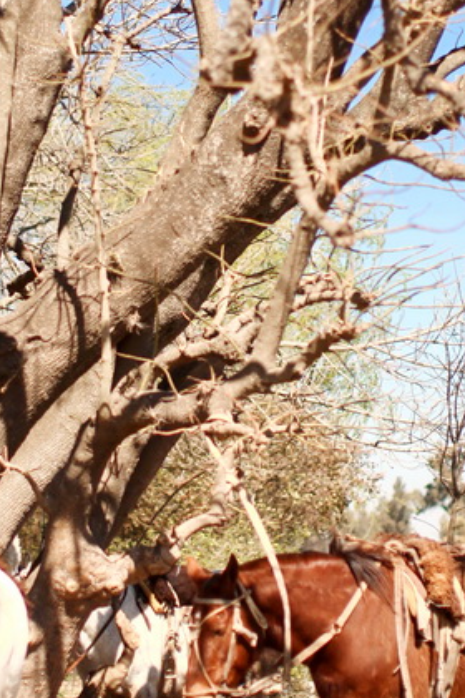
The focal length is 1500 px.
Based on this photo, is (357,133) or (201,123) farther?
(201,123)

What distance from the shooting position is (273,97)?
13.0 feet

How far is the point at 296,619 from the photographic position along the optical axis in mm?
7577

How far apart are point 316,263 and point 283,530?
3507mm

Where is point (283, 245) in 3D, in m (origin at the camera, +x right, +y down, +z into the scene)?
(0.44, -0.91, 13.16)

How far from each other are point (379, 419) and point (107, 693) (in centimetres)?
240

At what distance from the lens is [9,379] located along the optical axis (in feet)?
23.7

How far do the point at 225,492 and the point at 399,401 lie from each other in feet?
19.8

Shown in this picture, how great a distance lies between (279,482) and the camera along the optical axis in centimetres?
1384

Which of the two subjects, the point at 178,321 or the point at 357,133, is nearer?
the point at 357,133

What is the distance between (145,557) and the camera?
7.18 m

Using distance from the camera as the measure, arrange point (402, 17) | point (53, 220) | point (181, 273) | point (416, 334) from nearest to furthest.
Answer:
point (402, 17) → point (181, 273) → point (416, 334) → point (53, 220)

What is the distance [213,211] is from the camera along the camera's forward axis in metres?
6.87

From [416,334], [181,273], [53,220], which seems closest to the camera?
[181,273]

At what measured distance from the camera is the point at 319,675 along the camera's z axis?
7.60 m

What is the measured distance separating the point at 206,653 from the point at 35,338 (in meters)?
1.79

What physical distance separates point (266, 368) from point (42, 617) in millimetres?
2177

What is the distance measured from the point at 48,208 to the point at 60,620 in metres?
9.09

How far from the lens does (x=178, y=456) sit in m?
13.2

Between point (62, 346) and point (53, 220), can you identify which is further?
point (53, 220)

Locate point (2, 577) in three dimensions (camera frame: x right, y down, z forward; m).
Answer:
(-0.94, 0.92, 6.17)

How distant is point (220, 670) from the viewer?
24.9 ft

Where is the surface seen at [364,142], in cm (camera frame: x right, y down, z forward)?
(59, -93, 671)
